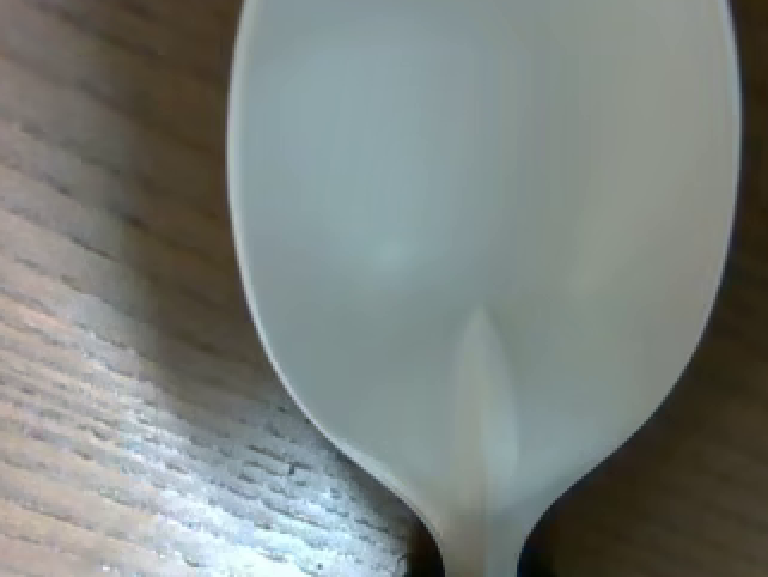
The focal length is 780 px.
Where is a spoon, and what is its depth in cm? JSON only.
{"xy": [482, 152], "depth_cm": 6.5}
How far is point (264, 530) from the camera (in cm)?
9.1
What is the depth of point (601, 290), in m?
0.07
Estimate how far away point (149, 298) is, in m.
0.07
